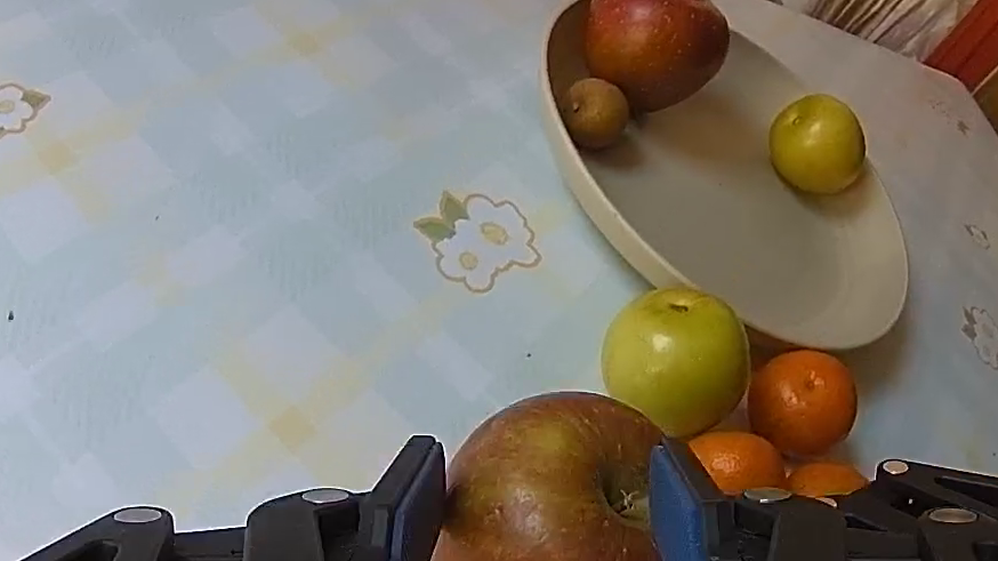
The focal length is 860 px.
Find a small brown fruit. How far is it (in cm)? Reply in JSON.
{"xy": [597, 110], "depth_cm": 33.1}
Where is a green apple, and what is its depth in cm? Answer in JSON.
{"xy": [675, 361], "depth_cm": 24.9}
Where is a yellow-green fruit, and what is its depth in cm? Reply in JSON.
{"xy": [818, 144], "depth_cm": 38.4}
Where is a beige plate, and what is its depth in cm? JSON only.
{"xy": [743, 239], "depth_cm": 36.4}
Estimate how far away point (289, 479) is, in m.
0.208
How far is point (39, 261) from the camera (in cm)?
20.4
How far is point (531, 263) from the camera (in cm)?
29.6
